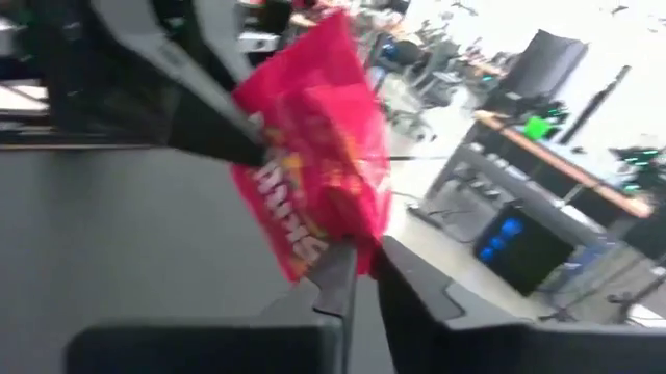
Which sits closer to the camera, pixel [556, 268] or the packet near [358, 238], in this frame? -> packet near [358, 238]
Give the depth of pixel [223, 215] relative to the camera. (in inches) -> 20.7
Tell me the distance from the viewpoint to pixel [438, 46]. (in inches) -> 155.5
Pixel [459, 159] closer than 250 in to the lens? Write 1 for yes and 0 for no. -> 1
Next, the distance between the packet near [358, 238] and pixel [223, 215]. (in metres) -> 0.464
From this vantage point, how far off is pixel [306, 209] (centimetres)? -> 11.0
